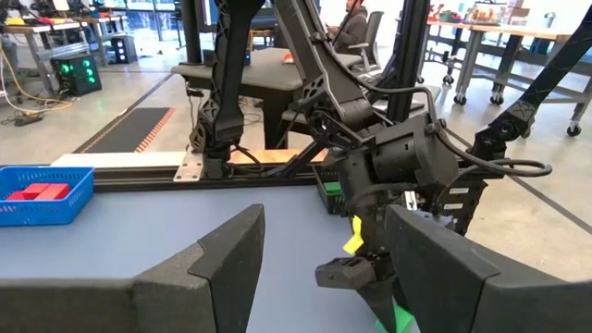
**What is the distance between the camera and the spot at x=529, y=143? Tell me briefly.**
The spot at x=529, y=143 sits 276.9 centimeters from the camera.

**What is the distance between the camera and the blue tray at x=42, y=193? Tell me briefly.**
The blue tray at x=42, y=193 sits 50.2 centimeters from the camera.

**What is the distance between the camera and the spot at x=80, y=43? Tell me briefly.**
The spot at x=80, y=43 sits 430.2 centimeters from the camera.

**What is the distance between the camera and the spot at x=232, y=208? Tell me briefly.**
The spot at x=232, y=208 sits 54.6 centimeters from the camera.

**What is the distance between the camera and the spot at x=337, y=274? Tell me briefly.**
The spot at x=337, y=274 sits 28.6 centimeters from the camera.

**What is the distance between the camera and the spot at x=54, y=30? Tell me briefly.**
The spot at x=54, y=30 sits 379.7 centimeters from the camera.

